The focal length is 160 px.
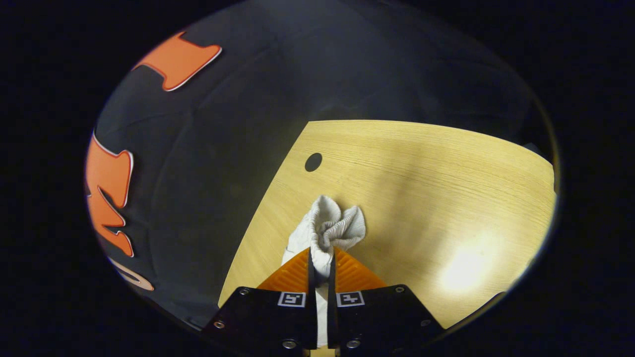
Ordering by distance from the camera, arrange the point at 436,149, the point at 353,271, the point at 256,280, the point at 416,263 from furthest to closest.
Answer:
the point at 256,280 → the point at 436,149 → the point at 416,263 → the point at 353,271

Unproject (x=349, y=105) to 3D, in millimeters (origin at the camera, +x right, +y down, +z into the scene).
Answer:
(110, -306, 489)

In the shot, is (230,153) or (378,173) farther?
(230,153)

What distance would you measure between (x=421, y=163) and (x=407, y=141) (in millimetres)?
53

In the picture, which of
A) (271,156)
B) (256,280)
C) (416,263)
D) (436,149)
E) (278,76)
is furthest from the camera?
(271,156)

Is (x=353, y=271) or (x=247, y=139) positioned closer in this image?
(x=353, y=271)

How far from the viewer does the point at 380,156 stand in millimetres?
235

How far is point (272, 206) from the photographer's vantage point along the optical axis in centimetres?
35.9

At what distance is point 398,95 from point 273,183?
1.833 feet

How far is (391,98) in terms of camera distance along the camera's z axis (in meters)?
0.464

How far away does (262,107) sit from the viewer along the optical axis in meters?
0.360

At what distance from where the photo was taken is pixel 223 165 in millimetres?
359

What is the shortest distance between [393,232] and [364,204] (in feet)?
0.202

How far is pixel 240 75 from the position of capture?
26.2 centimetres

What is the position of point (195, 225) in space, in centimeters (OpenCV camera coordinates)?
(-35.8, 14.2, 34.5)

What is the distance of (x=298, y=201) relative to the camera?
30.7 cm

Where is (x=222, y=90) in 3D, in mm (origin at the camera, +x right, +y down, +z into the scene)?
(-223, -241, 256)

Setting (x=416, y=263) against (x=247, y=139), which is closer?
(x=416, y=263)

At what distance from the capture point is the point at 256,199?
1.468ft

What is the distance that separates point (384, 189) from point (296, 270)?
0.166 m

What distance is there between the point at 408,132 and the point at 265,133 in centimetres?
35.8

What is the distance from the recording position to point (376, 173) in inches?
8.93

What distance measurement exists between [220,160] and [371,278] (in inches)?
16.17
